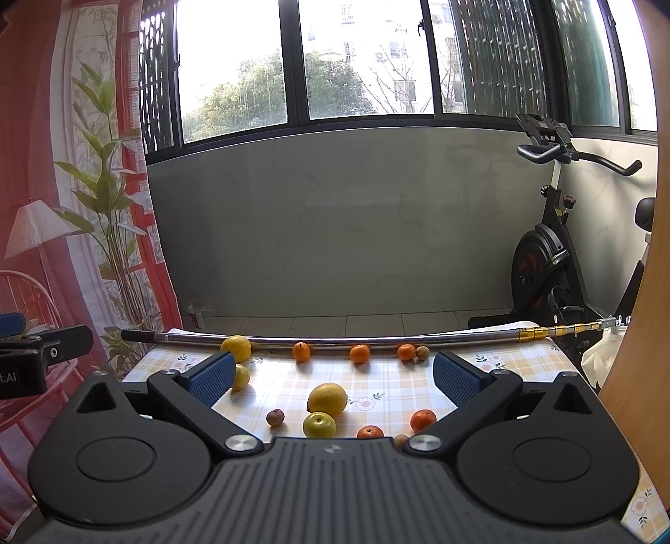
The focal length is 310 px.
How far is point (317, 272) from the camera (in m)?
1.60
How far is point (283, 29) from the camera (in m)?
1.25
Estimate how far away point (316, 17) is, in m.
1.22
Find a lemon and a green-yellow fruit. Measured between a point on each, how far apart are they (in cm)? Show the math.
Lemon: at (233, 342), depth ≈ 57.9 cm
Green-yellow fruit: at (317, 425), depth ≈ 39.0 cm
Difference across the image ≈ 18.7 cm
Depth difference = 57.9 - 39.0 = 18.9 cm
Straight-line distance = √(difference across the image² + depth difference²) = √(18.7² + 18.9²) = 26.6 cm
